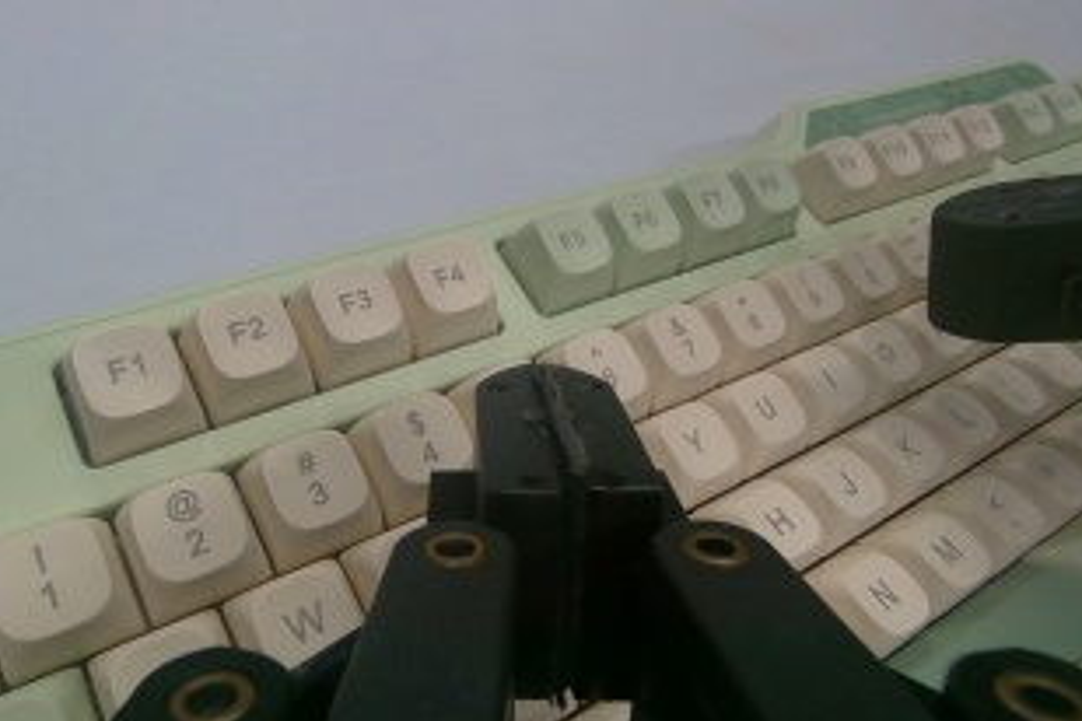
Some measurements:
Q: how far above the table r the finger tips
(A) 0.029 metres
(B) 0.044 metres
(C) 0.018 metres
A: (B) 0.044 metres
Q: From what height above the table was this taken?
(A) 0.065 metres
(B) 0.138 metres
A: (B) 0.138 metres
